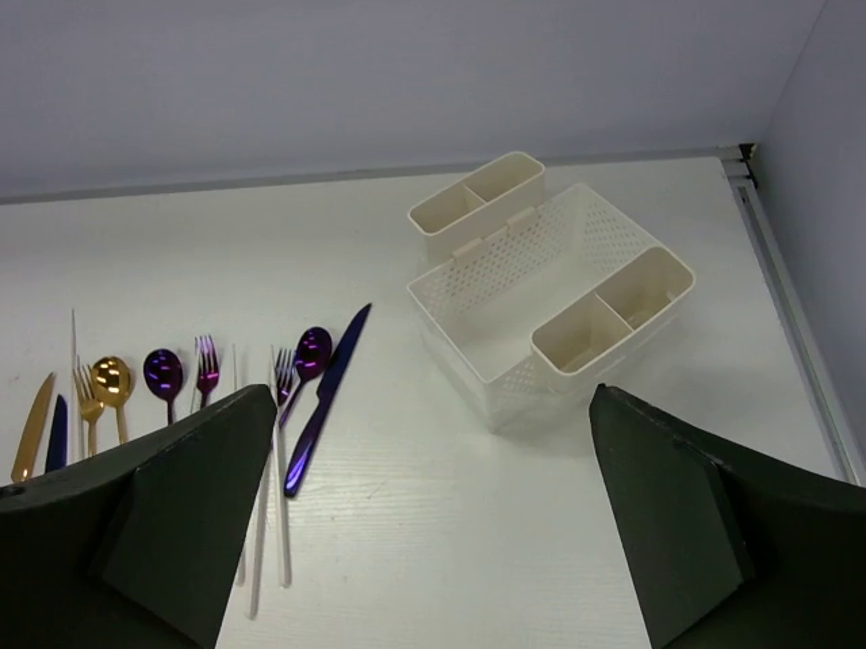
How far past the fingertips, in the pointing direction, is the white organizer seen at (x=541, y=290)?
310 mm.
Is the white organizer seen at (x=541, y=290) leftward or rightward of the gripper?
Right.
The purple knife seen at (x=328, y=398): still ahead of the fingertips after they advance 400 mm in the direction they face? Write 1 for yes and 0 for no.
0
How far should the hand move laterally to line up with the purple knife seen at (x=328, y=398)?
Left: 100 mm.
